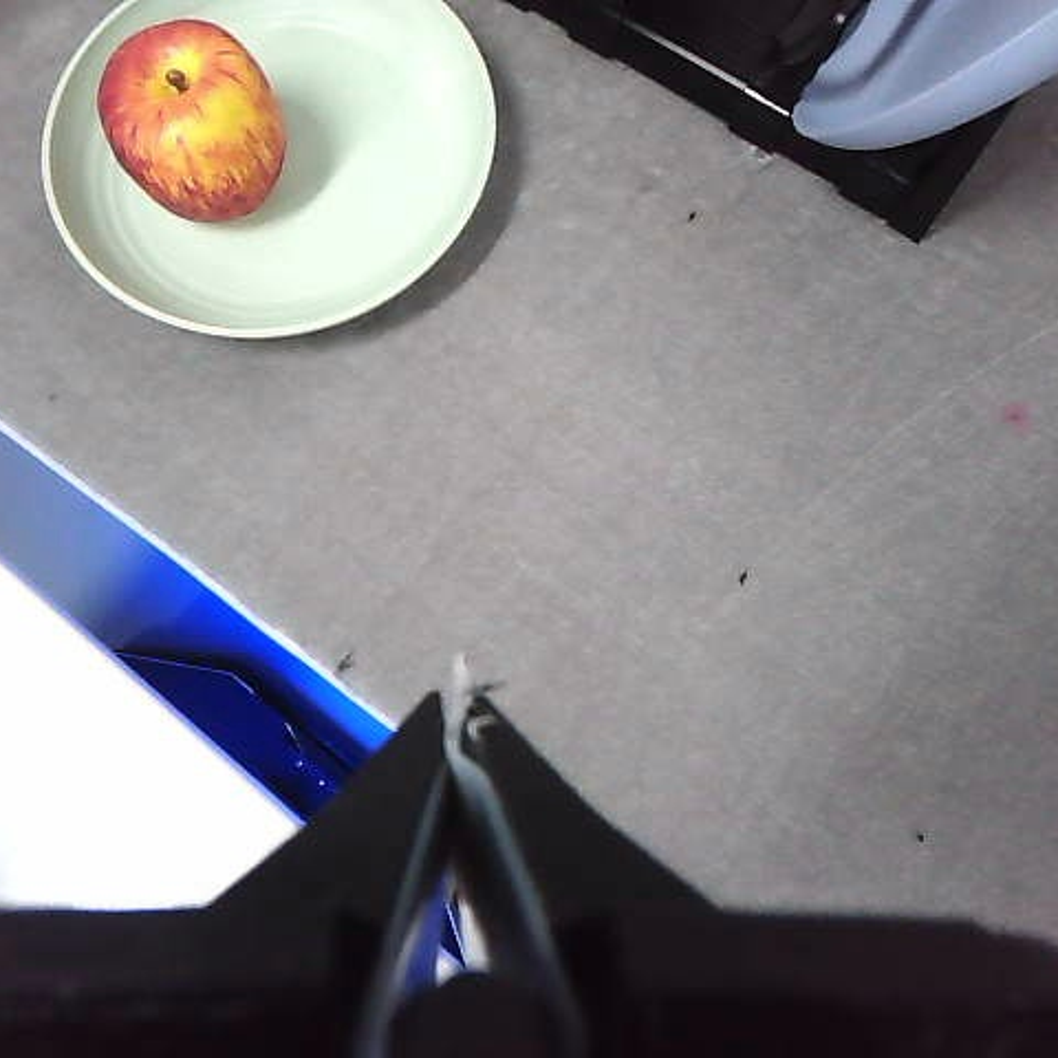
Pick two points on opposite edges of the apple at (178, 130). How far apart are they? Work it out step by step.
Real span ~ 6.7 cm
Edge pixels: (119, 160), (269, 85)
Span in pixels = sqrt((269 - 119)**2 + (160 - 85)**2) = 168 px
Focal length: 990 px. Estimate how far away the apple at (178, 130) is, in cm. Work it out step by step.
Distance from the camera = focal length * real span / span in pixels = 990 * 6.7 / 168 = 39.5 cm
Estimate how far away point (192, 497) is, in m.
0.417
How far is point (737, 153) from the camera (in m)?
0.452
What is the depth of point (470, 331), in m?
0.434
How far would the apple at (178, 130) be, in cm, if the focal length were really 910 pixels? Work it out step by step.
Distance from the camera = focal length * real span / span in pixels = 910 * 6.7 / 168 = 36.3 cm
